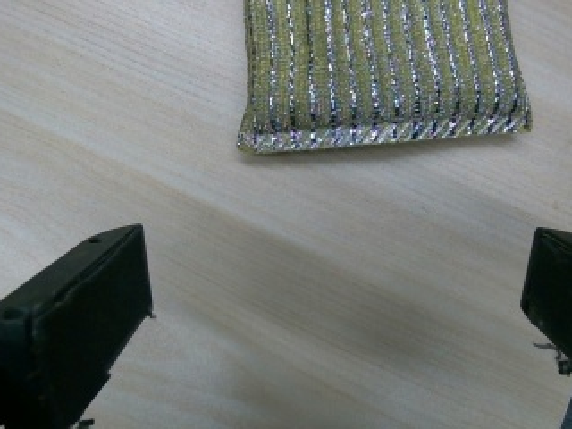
<question>Give the pixel coordinates of a sponge.</question>
<answer>(383, 74)</answer>
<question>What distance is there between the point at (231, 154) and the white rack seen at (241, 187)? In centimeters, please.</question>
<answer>No white rack in view</answer>
